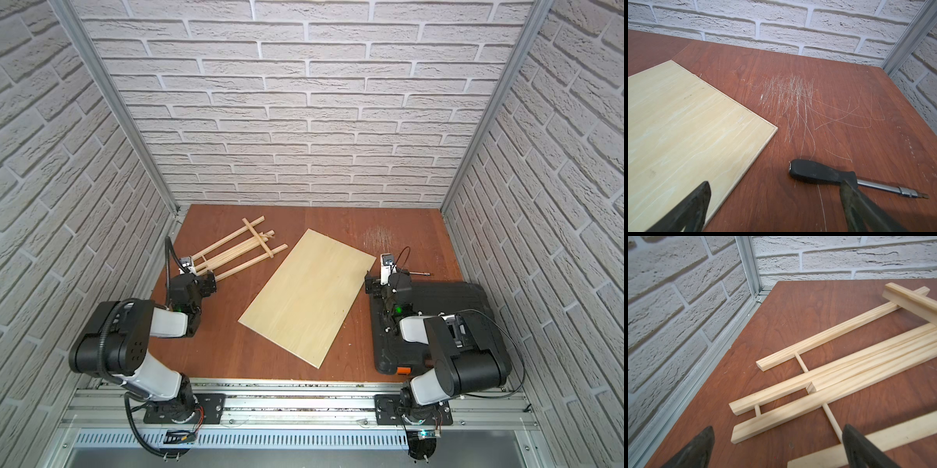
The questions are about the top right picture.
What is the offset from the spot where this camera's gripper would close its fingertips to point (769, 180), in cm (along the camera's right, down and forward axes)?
(-1.3, 2.7, 7.0)

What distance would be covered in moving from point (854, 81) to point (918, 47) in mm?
193

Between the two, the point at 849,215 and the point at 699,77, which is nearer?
the point at 849,215

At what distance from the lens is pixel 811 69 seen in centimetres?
35.1

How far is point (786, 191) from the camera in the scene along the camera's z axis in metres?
0.16

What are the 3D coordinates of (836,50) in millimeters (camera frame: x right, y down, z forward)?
(162, -184, 400)

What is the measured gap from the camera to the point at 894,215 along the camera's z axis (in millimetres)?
168

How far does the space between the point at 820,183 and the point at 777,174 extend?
2.18 inches

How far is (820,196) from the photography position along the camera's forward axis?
166 millimetres

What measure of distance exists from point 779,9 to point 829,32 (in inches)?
5.74

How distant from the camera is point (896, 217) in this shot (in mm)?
167

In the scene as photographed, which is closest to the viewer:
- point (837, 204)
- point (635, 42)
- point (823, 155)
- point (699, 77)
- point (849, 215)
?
point (849, 215)

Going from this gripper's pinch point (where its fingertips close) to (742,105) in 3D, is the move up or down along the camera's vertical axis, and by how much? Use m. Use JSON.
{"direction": "up", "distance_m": 0.067}

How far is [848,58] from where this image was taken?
41.2 centimetres

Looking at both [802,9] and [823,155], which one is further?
[802,9]

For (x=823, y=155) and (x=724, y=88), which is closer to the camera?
(x=823, y=155)

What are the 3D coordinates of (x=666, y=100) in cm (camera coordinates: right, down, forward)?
(-20.2, -2.6, 21.5)

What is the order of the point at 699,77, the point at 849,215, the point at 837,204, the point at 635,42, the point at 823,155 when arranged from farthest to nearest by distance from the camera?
1. the point at 635,42
2. the point at 699,77
3. the point at 823,155
4. the point at 837,204
5. the point at 849,215

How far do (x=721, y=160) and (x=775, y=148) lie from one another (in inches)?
2.97

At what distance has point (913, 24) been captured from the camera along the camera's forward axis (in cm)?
34.7

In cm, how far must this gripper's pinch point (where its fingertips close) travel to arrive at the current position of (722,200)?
8.9

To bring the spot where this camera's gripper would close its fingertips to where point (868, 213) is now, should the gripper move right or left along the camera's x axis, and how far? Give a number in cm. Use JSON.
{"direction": "right", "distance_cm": 4.9}

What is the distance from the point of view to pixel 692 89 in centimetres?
23.9

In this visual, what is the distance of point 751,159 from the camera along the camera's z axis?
0.582ft

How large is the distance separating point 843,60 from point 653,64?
0.50m

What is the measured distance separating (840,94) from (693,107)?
0.972 feet

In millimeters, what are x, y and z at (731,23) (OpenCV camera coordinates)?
(-146, -241, 354)
